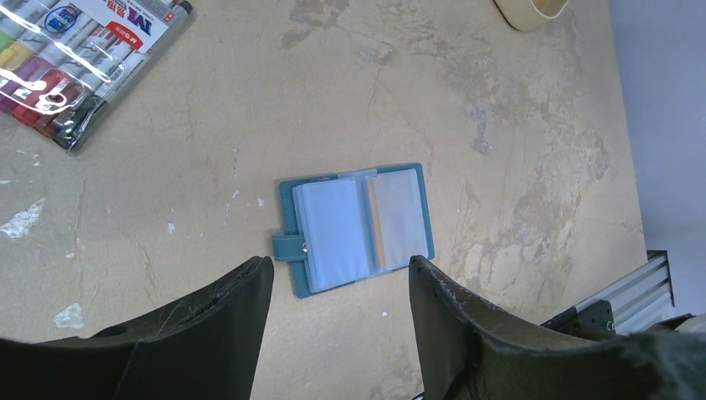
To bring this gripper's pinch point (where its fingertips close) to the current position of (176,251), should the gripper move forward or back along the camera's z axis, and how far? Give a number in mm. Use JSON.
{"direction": "forward", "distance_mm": 124}

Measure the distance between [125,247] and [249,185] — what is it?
0.329 feet

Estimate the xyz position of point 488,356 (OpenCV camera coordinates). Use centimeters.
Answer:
(2.2, 2.6, 6.1)

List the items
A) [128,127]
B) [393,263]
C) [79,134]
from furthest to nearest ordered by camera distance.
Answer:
[393,263], [128,127], [79,134]

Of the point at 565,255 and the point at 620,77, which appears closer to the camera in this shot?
the point at 565,255

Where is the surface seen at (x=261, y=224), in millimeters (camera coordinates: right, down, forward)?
(-83, 18, 304)

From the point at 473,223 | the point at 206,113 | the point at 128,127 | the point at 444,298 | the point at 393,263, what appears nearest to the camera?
the point at 444,298

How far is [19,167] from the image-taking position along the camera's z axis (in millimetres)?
231

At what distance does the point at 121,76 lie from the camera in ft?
0.822

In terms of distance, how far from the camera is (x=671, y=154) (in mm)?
569

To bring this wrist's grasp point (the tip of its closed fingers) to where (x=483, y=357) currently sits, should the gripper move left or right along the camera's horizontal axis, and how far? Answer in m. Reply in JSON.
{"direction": "right", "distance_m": 0.030}

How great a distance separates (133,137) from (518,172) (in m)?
0.421

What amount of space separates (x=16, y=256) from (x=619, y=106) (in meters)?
0.768

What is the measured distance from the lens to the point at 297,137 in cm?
32.2

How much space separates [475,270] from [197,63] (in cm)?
35.3

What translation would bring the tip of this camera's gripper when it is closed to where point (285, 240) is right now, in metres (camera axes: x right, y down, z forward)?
(-0.053, 0.006, 0.150)

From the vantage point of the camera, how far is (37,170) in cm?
23.6

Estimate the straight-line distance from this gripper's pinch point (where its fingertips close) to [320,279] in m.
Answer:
0.170

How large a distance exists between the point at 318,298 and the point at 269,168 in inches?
4.89

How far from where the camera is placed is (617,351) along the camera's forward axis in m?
0.037

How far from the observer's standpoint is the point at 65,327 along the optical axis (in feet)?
0.785

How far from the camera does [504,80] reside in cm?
45.4

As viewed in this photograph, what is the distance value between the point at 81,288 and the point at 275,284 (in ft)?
0.446

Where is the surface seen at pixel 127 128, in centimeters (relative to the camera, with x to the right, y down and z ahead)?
(-16.9, -5.5, 26.0)

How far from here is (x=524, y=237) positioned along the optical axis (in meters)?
0.459

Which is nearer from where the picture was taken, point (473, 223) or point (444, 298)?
point (444, 298)
